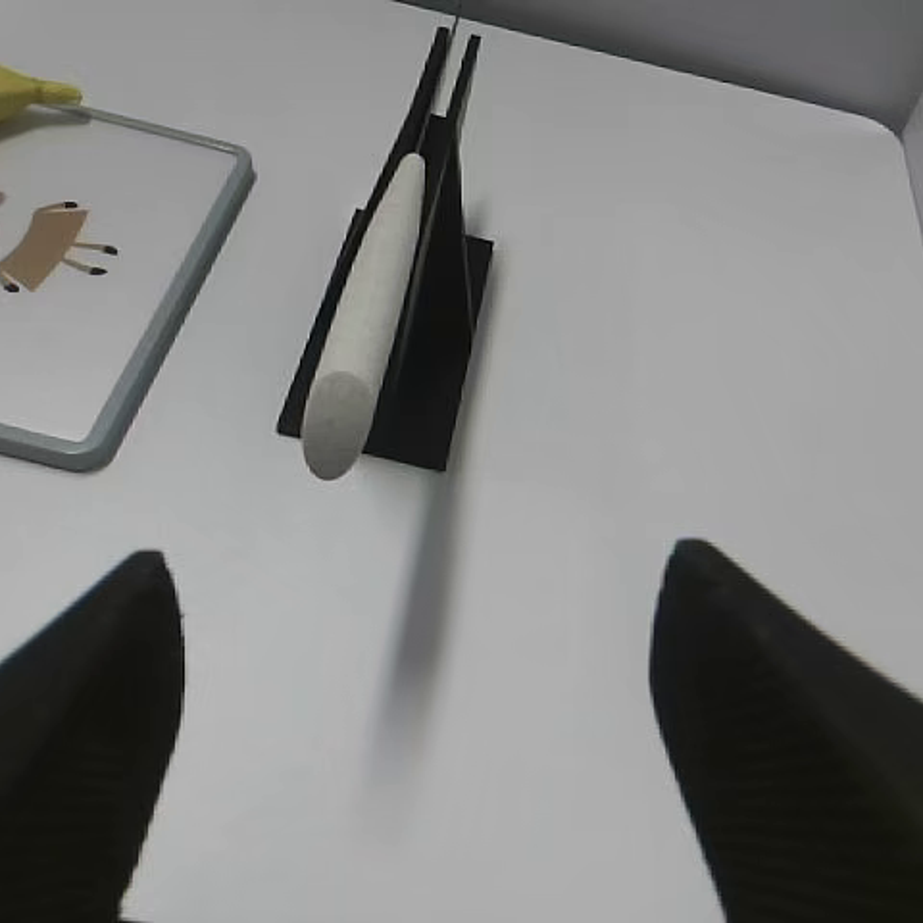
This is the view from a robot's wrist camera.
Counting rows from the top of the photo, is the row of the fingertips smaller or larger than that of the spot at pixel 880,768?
The row number is smaller for the fingertips.
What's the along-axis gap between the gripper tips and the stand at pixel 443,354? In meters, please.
Looks like 0.330 meters.
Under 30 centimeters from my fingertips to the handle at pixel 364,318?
yes
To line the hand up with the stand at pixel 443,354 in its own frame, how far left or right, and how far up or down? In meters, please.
It's 0.015 meters to the right and 0.084 meters down in the gripper's frame.
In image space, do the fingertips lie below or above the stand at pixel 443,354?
In the image, the fingertips are below the stand at pixel 443,354.
